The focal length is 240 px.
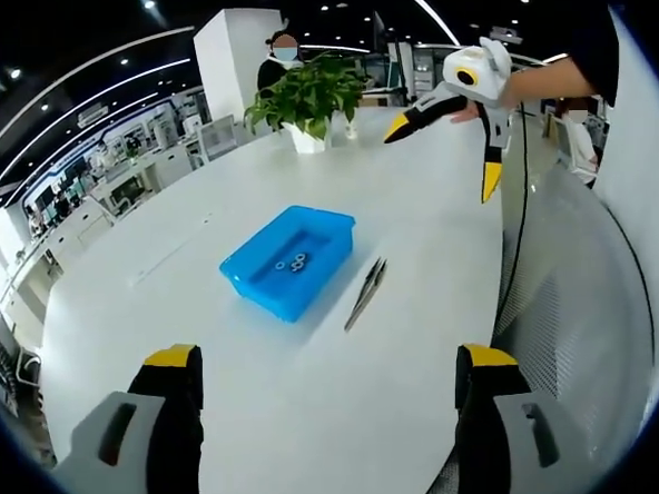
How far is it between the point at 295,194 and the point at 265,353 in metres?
0.382

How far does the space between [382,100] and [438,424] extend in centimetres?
312.1

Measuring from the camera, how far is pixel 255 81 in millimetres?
2539

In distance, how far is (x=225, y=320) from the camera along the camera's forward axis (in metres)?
0.283

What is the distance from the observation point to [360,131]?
0.953 meters

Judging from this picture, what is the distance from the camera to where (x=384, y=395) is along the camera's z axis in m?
0.188

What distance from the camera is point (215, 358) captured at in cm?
23.8

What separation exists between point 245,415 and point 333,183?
0.502 m

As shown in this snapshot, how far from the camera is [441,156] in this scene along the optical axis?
61.8 centimetres

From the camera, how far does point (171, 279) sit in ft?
1.190

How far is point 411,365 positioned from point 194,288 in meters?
0.336

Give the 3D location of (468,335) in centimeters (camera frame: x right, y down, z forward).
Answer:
(15.4, 9.9, 21.6)

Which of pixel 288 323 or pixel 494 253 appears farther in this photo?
pixel 494 253

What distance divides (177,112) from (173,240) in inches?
241.92

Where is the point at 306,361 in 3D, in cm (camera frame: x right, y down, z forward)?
(-2.4, 12.2, 23.0)

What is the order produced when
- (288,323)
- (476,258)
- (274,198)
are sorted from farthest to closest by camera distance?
(274,198), (476,258), (288,323)

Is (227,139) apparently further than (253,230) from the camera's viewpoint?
Yes

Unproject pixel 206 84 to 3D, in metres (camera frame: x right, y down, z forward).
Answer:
(-1.893, -2.513, 2.618)

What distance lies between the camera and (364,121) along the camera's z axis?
1152 mm

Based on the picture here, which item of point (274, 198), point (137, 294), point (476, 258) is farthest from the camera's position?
point (274, 198)

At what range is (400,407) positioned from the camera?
17.5cm

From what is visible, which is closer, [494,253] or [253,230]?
[494,253]

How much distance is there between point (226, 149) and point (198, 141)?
38.3 cm
